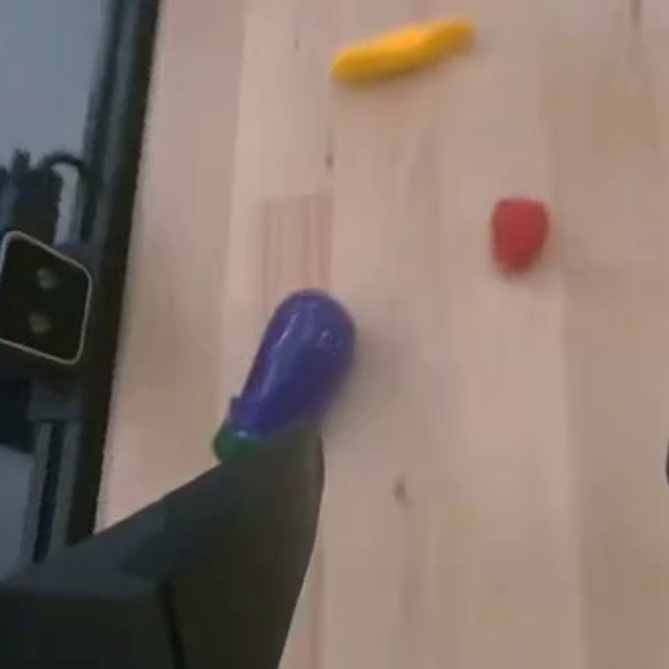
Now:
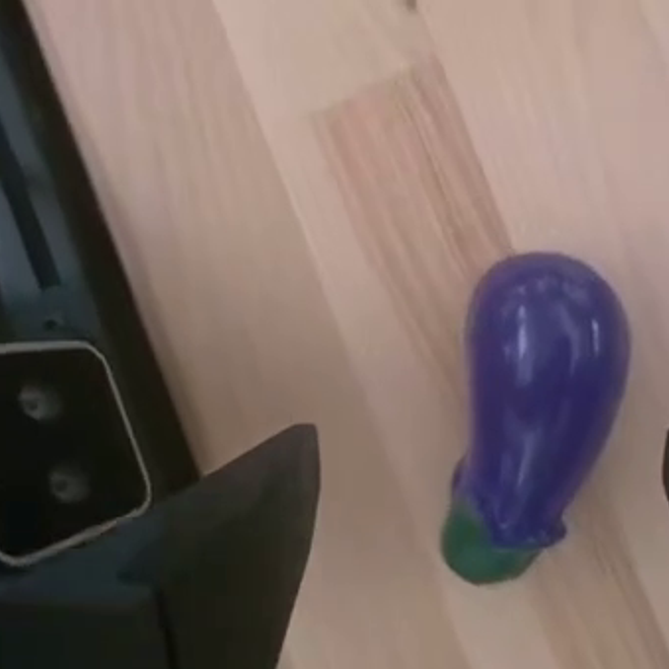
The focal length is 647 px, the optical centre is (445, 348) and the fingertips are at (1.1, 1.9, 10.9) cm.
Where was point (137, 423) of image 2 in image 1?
[91, 321]
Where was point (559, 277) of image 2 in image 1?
[319, 303]
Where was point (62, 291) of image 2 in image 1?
[89, 245]
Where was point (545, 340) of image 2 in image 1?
[300, 333]
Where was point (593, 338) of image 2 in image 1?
[320, 338]
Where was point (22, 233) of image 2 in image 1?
[85, 212]
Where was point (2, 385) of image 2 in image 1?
[34, 262]
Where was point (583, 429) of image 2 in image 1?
[314, 388]
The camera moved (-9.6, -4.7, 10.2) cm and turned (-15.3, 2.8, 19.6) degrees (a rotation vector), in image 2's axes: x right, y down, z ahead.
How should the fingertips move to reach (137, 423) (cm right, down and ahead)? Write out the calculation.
Match in image 1: (91, 321)
Lens distortion: small
Corrected for the turn = (91, 321) rotated by (15.3, -2.8, -19.6) degrees = (23, 278)
Parallax in y = 278 − 423 = -145 px
Pixels from centre = 278 − 348 = -70 px
Depth = (focal length × move down − pixels from centre × move ahead) / parallax = (647 × (-4.7) − (-70) × 10.2) / (-145) = (-3040.9 − (-714)) / (-145) = -2326.9 / (-145) = 16.0 cm
Right of the camera = (x − centre x) × depth / focal length = (137 − 445) × 16.0 / 647 = -7.6 cm
Down from the camera = (y − centre y) × depth / focal length = (423 − 348) × 16.0 / 647 = 1.9 cm
Offset = (right, down, depth) − fingertips = (-7.6, 1.9, 16.0) − (1.1, 1.9, 10.9) = (-8.7, 0.0, 5.1) cm
Between the fingers? no
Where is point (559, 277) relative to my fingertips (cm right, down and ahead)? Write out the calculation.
Match in image 1: (319, 303)
Lens distortion: small
Corrected for the turn = (319, 303) rotated by (15.3, -2.8, -19.6) degrees = (241, 178)
Parallax in x = 241 − 559 = -318 px
Pixels from centre = 241 − 445 = -204 px
Depth = (focal length × move right − pixels from centre × move ahead) / parallax = (647 × (-9.6) − (-204) × 10.2) / (-318) = (-6211.2 − (-2080.8)) / (-318) = -4130.4 / (-318) = 13.0 cm
Right of the camera = (x − centre x) × depth / focal length = (559 − 445) × 13.0 / 647 = 2.3 cm
Down from the camera = (y − centre y) × depth / focal length = (277 − 348) × 13.0 / 647 = -1.4 cm
Offset = (right, down, depth) − fingertips = (2.3, -1.4, 13.0) − (1.1, 1.9, 10.9) = (1.2, -3.3, 2.1) cm
Between the fingers? no
